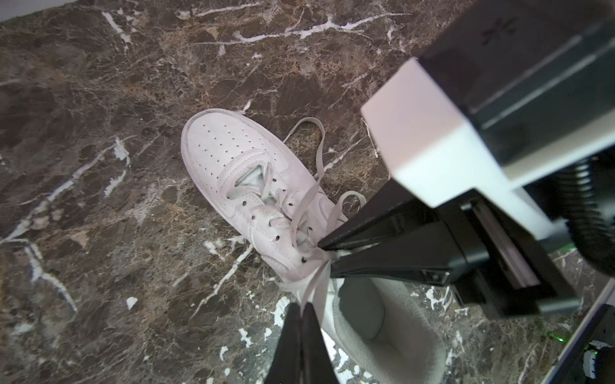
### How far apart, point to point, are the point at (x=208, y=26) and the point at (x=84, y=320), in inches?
12.5

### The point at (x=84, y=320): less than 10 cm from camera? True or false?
false

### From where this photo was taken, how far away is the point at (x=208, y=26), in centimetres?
26.1

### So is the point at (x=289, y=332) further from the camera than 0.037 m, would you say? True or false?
true

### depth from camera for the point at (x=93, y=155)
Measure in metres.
0.217

